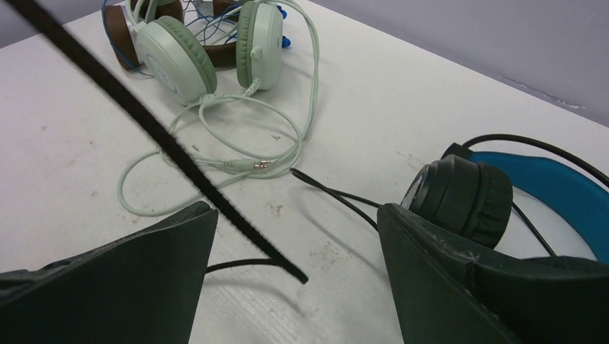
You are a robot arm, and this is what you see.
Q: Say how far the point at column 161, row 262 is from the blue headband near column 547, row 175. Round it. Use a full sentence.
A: The point at column 161, row 262 and the blue headband near column 547, row 175 are 34 cm apart.
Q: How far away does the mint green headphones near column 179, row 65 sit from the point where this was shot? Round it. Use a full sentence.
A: Relative to the camera, the mint green headphones near column 179, row 65 sits at a depth of 33 cm.
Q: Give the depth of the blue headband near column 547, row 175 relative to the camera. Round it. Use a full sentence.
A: Along the camera's viewing axis, the blue headband near column 547, row 175 is 29 cm out.
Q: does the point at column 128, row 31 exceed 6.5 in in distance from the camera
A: Yep.
